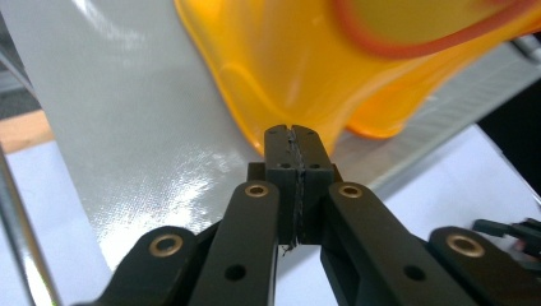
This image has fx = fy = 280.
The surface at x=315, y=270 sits 34.3 centimetres from the camera.
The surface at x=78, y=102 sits 17.2 centimetres from the camera.
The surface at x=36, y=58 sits 17.7 centimetres from the camera.
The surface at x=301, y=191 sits 8.6 centimetres from the camera.
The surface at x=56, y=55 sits 18.1 centimetres from the camera.
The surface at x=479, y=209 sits 44.2 centimetres from the camera.
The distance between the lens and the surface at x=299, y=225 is 8.8 centimetres.
